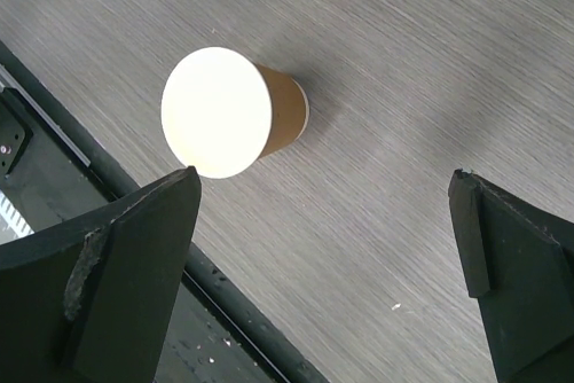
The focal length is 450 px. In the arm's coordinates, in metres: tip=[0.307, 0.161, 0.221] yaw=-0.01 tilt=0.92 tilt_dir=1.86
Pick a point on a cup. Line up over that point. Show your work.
Cup: at (233, 110)
Spot straight below the gripper: (426, 149)
Offset right in the picture: about -0.111 m
Offset up in the picture: about 0.027 m
Picture right, in the arm's axes = (cos(yaw), sin(yaw)) = (cos(-0.01), sin(-0.01)) = (1.000, -0.010)
Picture up, in the arm's axes = (-sin(yaw), cos(yaw)) = (0.010, 1.000)
Move = offset right * picture right + offset up * picture up = -0.111 * (1.000, -0.010) + 0.027 * (0.010, 1.000) = (-0.111, 0.028) m
Target = tip + move = (0.307, 0.161) + (-0.111, 0.028) = (0.196, 0.189) m
Length of the move = sqrt((-0.111)^2 + 0.028^2) = 0.114 m
Lined up already (within 0.02 m)? 0.114 >= 0.02, so no
